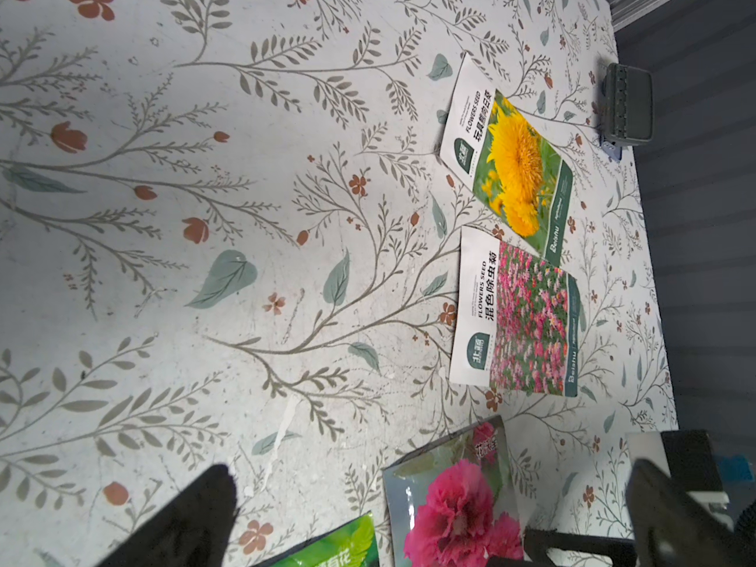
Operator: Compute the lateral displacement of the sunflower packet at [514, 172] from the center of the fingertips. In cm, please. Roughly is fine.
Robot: right: 8 centimetres
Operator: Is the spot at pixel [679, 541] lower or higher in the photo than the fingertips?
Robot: lower
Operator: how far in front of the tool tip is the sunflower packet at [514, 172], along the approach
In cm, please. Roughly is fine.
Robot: 29 centimetres
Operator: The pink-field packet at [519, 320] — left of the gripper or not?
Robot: no
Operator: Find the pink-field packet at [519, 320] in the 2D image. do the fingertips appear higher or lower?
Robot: lower
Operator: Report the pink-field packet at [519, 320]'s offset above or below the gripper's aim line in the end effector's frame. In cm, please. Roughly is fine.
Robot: down: 11 centimetres
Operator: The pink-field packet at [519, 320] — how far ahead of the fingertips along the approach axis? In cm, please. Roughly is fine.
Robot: 21 centimetres
